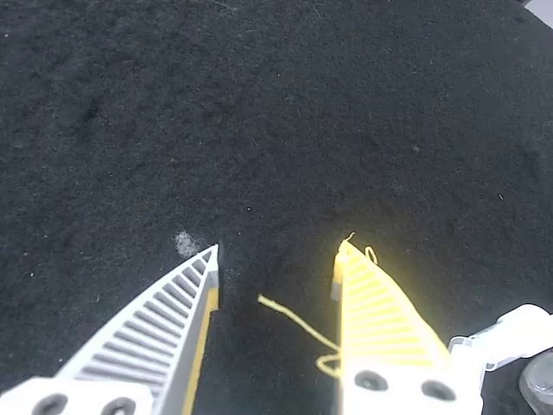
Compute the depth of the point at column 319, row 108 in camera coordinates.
21.7 cm.
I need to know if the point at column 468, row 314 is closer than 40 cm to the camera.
Yes.
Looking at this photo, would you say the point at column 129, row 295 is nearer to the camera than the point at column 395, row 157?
Yes.
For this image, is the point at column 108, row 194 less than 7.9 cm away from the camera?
No.
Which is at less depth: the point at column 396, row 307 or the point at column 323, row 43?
The point at column 396, row 307.
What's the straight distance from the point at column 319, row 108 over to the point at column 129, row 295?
13.6 cm.
